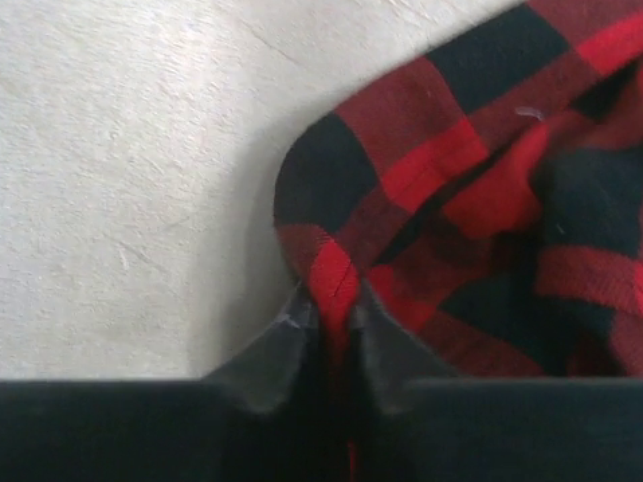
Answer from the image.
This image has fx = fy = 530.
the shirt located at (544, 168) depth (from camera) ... 13.8cm
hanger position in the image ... Not in frame
